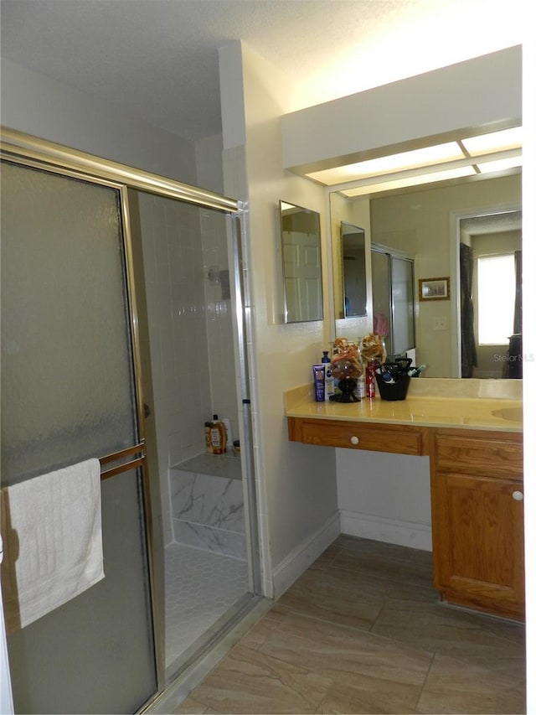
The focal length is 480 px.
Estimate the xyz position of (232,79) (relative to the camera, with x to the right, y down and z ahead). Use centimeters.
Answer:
(-15, -117, 203)

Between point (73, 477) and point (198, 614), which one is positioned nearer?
point (73, 477)

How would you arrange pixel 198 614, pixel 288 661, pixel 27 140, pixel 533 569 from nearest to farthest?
pixel 533 569
pixel 27 140
pixel 288 661
pixel 198 614

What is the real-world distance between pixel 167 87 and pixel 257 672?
2593mm

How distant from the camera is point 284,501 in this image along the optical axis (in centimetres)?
231

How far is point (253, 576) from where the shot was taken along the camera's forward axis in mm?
2225

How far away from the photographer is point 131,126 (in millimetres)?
2682

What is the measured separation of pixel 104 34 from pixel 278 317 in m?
1.33

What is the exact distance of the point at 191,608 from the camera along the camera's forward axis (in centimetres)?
222

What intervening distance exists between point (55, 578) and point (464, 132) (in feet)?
7.07

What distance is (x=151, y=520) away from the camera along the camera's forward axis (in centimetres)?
163

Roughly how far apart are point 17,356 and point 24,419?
17 cm

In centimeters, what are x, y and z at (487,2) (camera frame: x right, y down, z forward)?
(81, -132, 179)

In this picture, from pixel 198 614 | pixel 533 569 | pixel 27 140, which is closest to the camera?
pixel 533 569

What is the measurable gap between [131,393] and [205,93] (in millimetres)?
1708

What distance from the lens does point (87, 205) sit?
1409mm

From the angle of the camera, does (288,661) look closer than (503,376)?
Yes

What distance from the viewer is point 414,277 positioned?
2.51 metres

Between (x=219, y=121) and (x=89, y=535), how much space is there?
7.82ft

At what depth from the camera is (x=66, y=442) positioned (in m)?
1.37

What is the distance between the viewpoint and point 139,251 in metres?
2.77

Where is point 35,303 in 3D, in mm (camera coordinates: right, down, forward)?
(-616, -142, 1279)

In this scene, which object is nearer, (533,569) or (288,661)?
(533,569)
